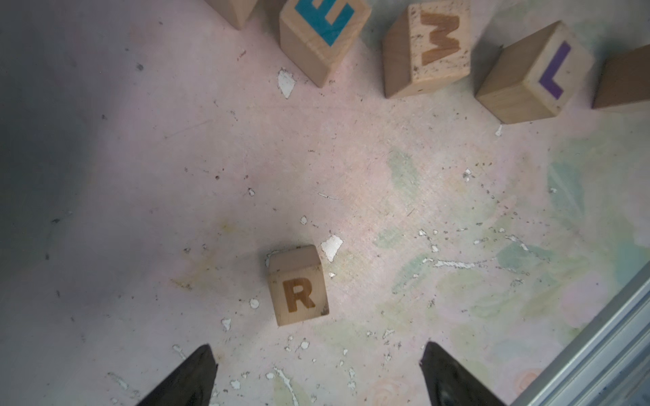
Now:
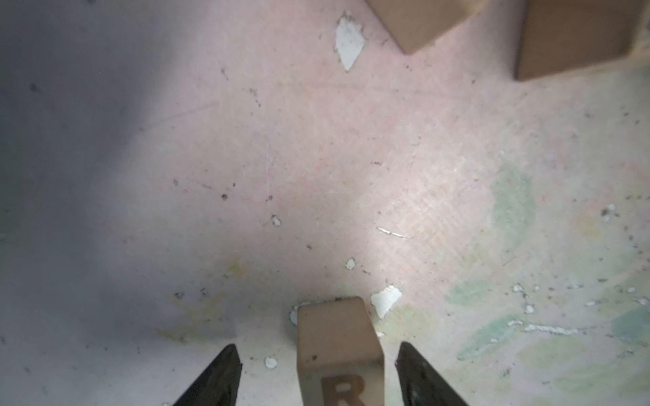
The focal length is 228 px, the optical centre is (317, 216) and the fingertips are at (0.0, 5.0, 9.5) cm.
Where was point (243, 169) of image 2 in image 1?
[228, 159]
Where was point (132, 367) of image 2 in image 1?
[151, 313]
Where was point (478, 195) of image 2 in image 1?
[379, 167]
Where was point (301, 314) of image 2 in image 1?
[272, 257]
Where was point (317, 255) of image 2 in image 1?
[280, 215]
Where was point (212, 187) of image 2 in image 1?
[209, 171]
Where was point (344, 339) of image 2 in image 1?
[299, 262]
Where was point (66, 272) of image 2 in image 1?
[110, 236]
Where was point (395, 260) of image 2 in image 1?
[334, 216]
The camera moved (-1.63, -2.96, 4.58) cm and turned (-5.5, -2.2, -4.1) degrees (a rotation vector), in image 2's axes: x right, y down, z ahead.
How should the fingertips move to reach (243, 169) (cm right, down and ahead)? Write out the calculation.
Same point in image 1: (228, 159)
Lens distortion: small
With the camera's turn undone = (228, 159) rotated by (5.5, 2.2, 4.1) degrees = (241, 130)
Disparity in y = 130 - 169 = -39 px
Pixels from centre = 130 - 216 = -86 px
Depth = (focal length * move down - pixels from centre * move ahead) / disparity = (228 * (-2.96) - (-86) * 4.58) / (-39) = (-674.88 - (-393.88)) / (-39) = -281 / (-39) = 7.2 cm
Right of the camera = (x - centre x) * depth / focal length = (243 - 317) * 7.2 / 228 = -2.3 cm
Down from the camera = (y - centre y) * depth / focal length = (169 - 216) * 7.2 / 228 = -1.5 cm
From the fingertips = (right, down, depth) - fingertips = (-2.3, -1.5, 7.2) - (0.0, 5.0, 9.5) = (-2.3, -6.5, -2.3) cm
Between the fingers? no
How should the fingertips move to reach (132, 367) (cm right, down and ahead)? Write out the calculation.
Same point in image 1: (151, 313)
Lens distortion: small
With the camera's turn undone = (151, 313) rotated by (5.5, 2.2, 4.1) degrees = (164, 275)
Disparity in y = 275 - 367 = -92 px
Pixels from centre = 275 - 216 = 59 px
Depth = (focal length * move down - pixels from centre * move ahead) / disparity = (228 * (-2.96) - 59 * 4.58) / (-92) = (-674.88 - 270.22) / (-92) = -945.1 / (-92) = 10.3 cm
Right of the camera ~ -8.4 cm
Down from the camera ~ 6.4 cm
From the fingertips = (right, down, depth) - fingertips = (-8.4, 6.4, 10.3) - (0.0, 5.0, 9.5) = (-8.4, 1.4, 0.8) cm
Between the fingers? no
